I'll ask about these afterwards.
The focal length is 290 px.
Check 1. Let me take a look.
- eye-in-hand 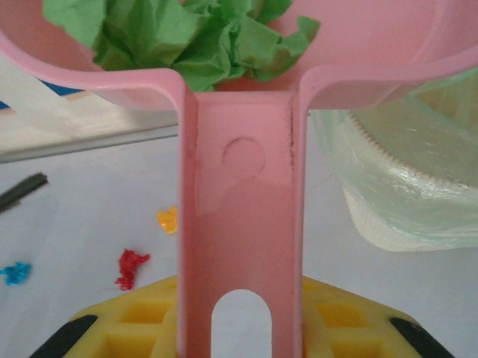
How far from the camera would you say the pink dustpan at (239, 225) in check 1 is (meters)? roughly 0.066 metres
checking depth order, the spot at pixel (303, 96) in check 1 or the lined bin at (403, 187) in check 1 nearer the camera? the spot at pixel (303, 96) in check 1
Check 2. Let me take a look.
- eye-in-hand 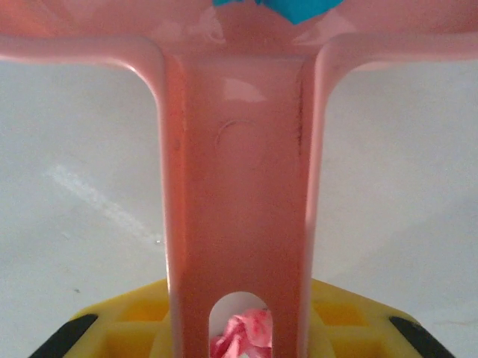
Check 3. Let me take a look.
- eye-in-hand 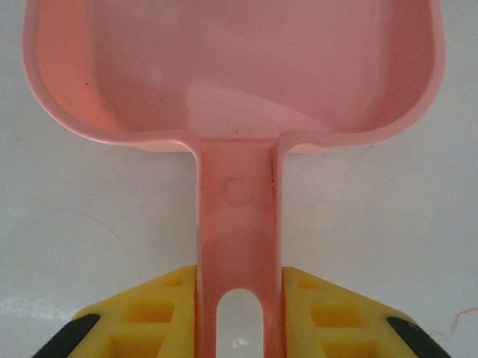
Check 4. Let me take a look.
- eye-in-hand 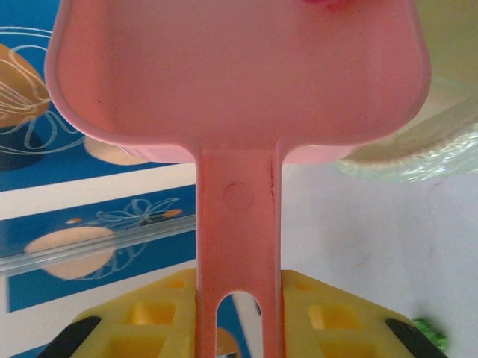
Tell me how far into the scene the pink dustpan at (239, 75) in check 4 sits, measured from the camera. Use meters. roughly 0.128 metres
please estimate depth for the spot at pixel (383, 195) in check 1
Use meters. roughly 0.180 metres
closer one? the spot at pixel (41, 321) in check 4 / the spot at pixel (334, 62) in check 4 the spot at pixel (334, 62) in check 4
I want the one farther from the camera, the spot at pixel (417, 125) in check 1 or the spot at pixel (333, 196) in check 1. the spot at pixel (333, 196) in check 1
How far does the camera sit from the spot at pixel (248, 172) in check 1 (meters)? roughly 0.066 metres
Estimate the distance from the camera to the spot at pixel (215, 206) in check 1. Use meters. roughly 0.066 metres
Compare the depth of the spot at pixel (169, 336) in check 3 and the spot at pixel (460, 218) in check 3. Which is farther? the spot at pixel (460, 218) in check 3
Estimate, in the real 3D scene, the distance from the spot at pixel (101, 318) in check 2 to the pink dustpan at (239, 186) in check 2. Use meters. roughly 0.042 metres
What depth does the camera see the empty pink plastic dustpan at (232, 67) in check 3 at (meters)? roughly 0.125 metres
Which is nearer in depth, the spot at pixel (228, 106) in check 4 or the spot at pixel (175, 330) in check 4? the spot at pixel (175, 330) in check 4
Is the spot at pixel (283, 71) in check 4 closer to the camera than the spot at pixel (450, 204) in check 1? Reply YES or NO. YES
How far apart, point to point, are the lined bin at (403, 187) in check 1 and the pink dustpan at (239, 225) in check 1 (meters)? roughly 0.126 metres
